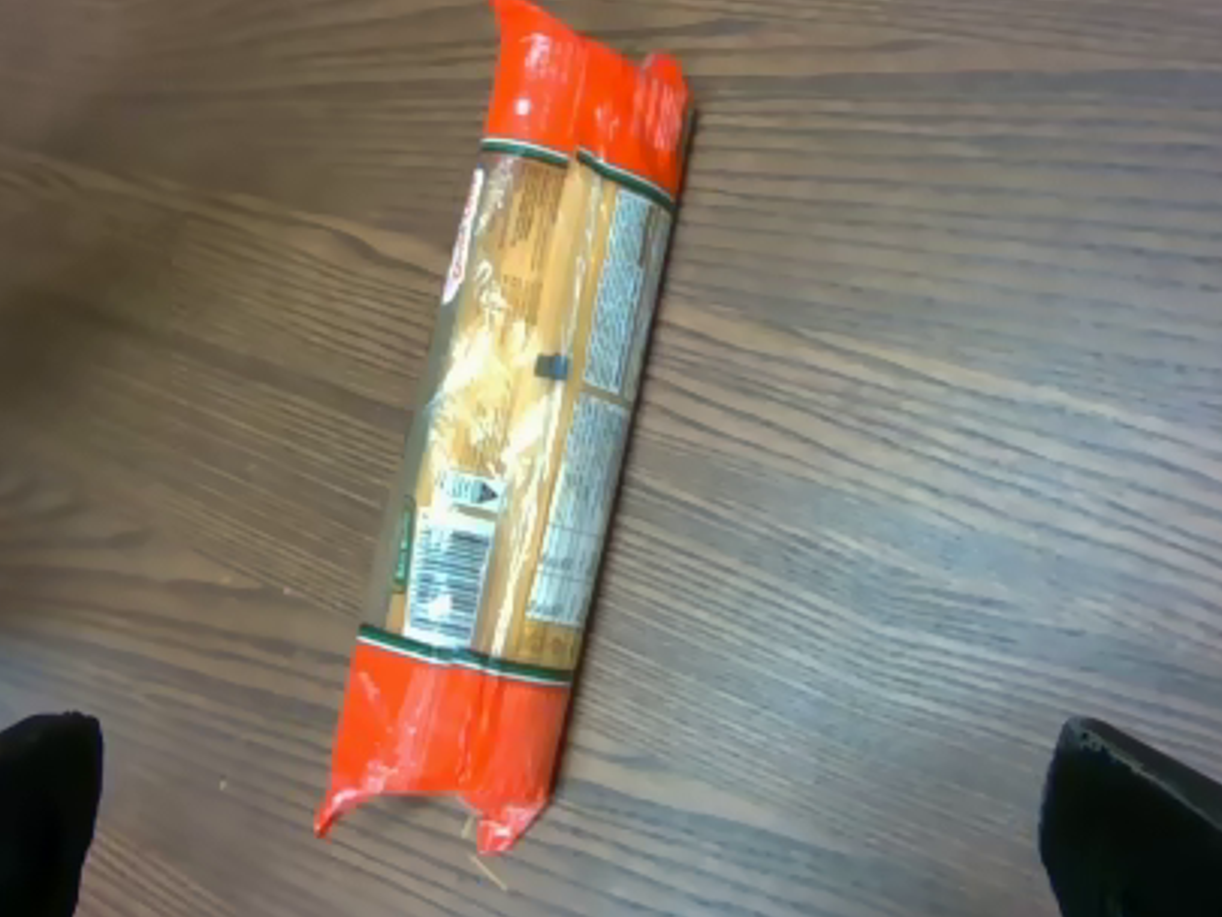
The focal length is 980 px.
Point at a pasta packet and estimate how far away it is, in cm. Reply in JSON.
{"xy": [517, 444], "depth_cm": 34.0}
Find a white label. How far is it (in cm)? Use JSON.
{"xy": [595, 435], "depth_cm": 35.4}
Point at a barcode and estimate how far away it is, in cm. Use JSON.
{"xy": [457, 538], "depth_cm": 33.1}
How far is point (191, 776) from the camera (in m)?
0.413
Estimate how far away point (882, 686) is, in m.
0.324
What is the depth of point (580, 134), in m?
0.356
